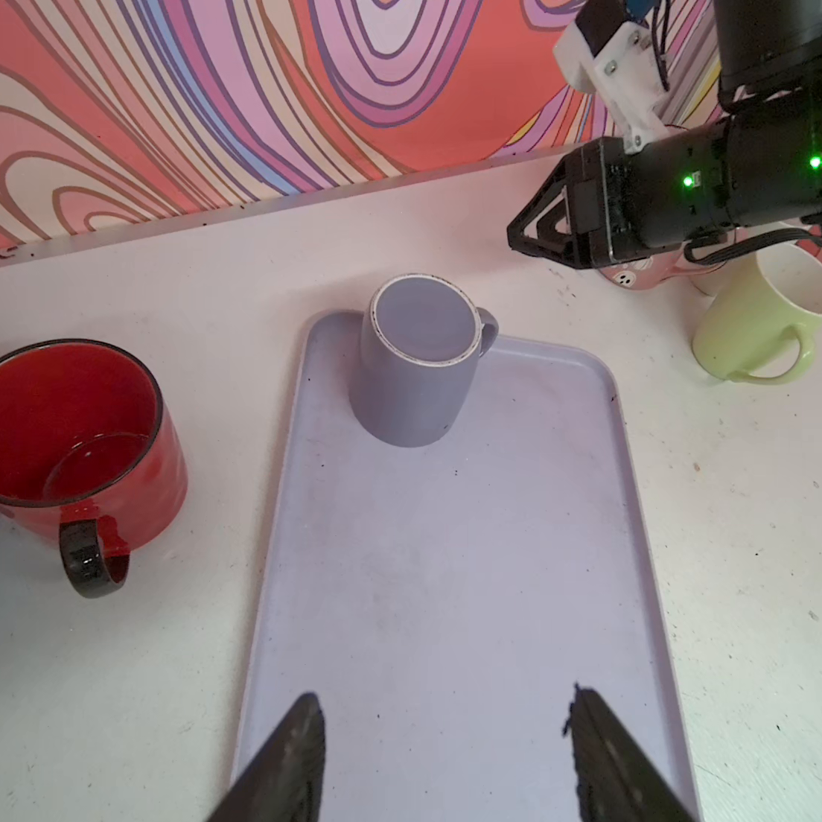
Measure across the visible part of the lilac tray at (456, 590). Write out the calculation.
True size ≈ 27.3 cm
Opposite edges: (260, 602), (657, 602)
Size in pixels = 657 - 260 = 397 px
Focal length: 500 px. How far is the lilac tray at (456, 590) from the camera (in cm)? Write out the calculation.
Depth = focal length * true size / size in pixels = 500 * 27.3 / 397 = 34.4 cm
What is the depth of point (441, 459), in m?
0.38
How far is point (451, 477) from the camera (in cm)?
37.4
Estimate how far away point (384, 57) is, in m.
0.46
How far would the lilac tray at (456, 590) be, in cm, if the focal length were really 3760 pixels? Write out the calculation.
Depth = focal length * true size / size in pixels = 3760 * 27.3 / 397 = 258.6 cm
